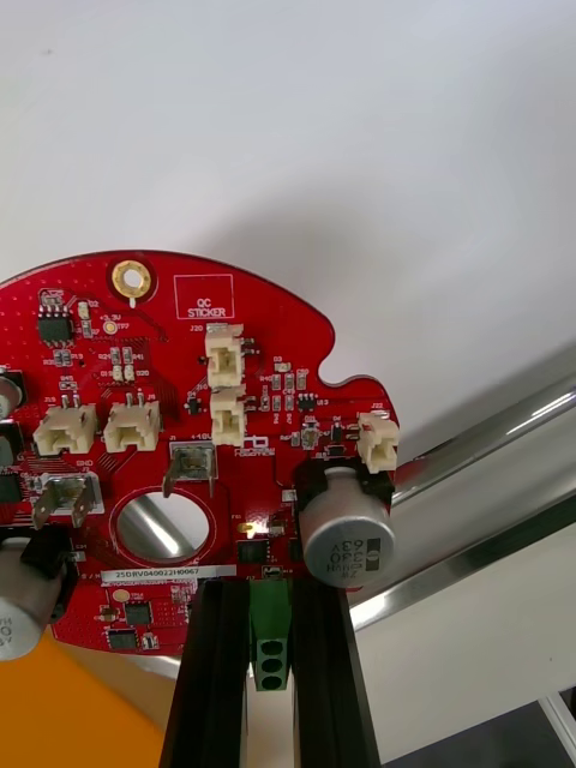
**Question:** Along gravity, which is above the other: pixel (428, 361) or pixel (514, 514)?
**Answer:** pixel (514, 514)

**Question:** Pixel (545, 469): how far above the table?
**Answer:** 0.8 inches

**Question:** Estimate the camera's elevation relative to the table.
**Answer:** 5.3 inches

